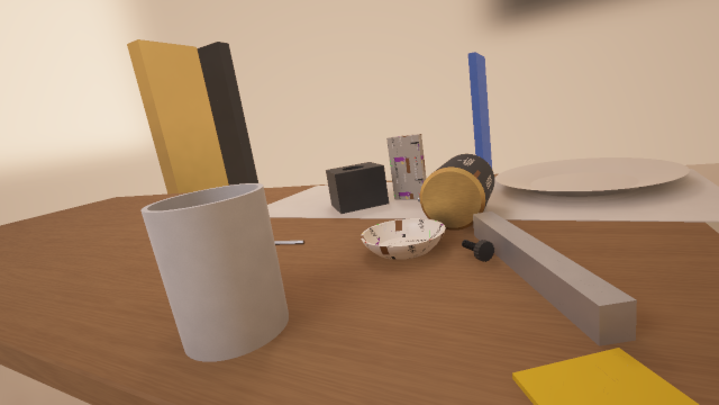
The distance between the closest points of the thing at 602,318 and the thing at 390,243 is 3.3cm.
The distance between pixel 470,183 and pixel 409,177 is 19.8cm.
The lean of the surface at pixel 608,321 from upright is 0°.
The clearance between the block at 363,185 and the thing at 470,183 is 9.7cm.
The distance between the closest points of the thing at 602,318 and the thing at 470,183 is 0.8cm.
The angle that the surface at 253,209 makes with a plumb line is 0°.
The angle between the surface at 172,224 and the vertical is 1°.
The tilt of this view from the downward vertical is 77°.
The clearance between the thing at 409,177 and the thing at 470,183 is 6.0cm.
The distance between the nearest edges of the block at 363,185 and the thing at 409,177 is 1.7cm.
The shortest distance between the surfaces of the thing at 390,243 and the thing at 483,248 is 2.1cm.
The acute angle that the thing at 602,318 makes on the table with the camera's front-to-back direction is 0°.
